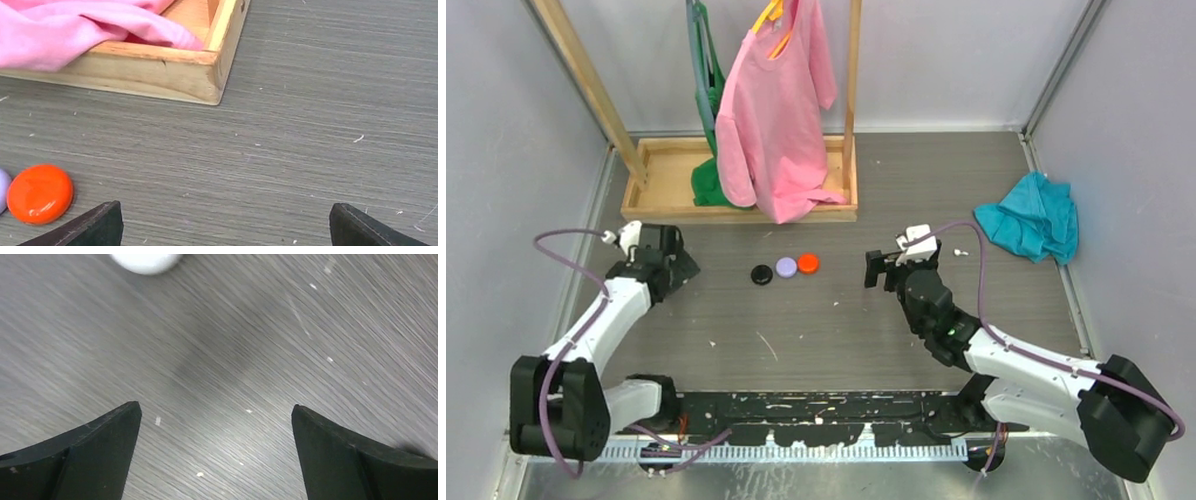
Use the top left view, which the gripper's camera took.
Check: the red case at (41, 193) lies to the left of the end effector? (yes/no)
Yes.
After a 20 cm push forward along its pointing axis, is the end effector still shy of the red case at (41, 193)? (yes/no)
No.
